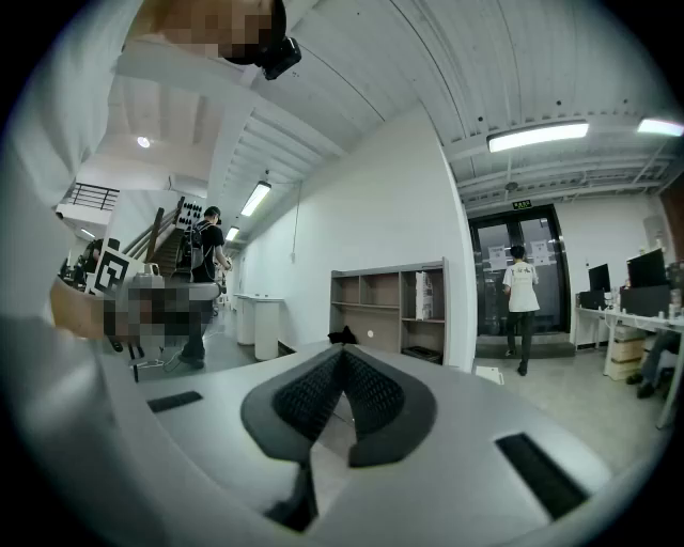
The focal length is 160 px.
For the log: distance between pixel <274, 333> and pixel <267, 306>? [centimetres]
Estimated: 36.7 centimetres.
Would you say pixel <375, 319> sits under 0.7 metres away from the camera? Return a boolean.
false
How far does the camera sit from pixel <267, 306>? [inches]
Somewhere near 73.0 inches.
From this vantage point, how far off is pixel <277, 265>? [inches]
Approximately 103.7 inches.
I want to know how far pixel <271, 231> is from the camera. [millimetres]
Close to 3120 millimetres.
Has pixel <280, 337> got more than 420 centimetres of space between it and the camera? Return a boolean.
false
